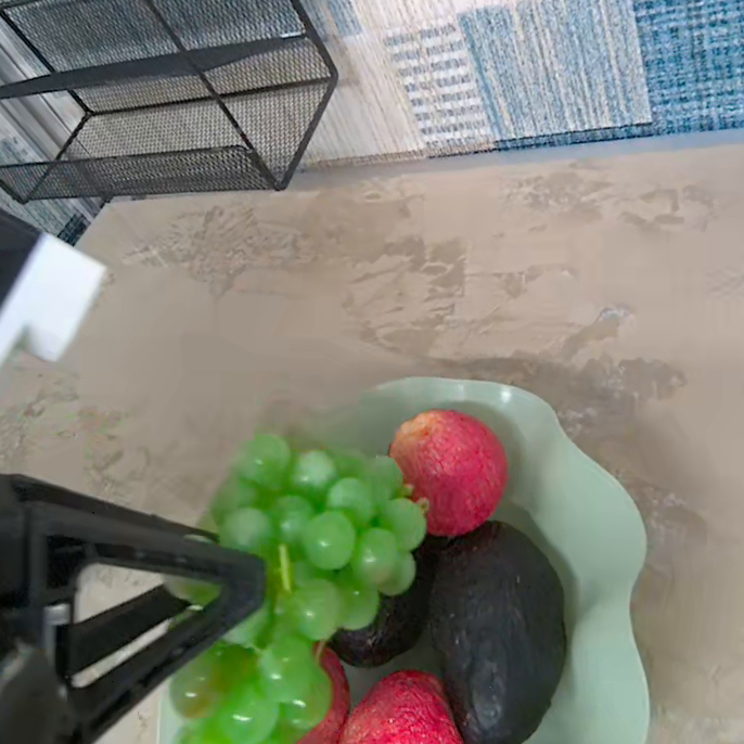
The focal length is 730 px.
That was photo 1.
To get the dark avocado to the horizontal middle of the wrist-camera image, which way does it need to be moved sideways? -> left
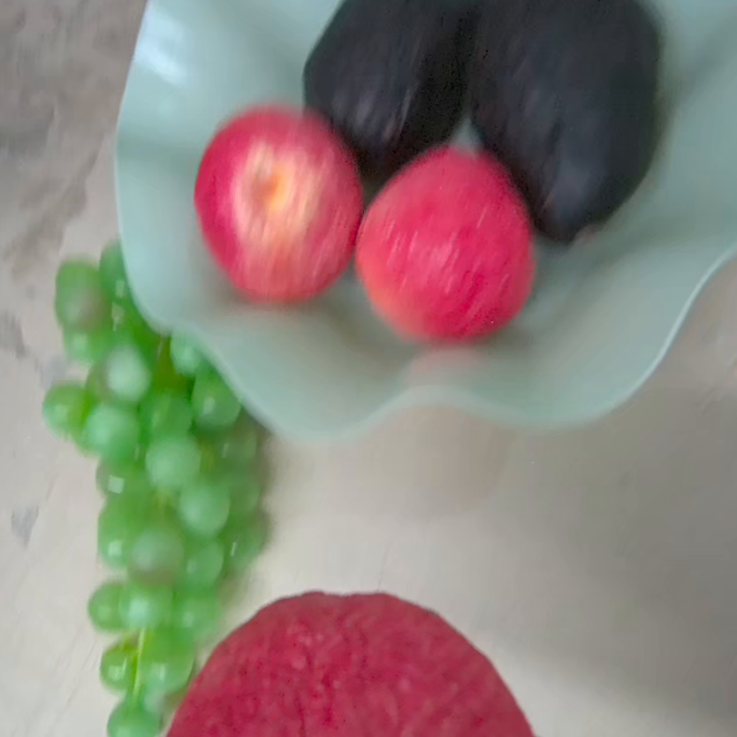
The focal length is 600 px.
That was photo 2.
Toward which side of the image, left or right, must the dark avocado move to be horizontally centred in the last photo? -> left
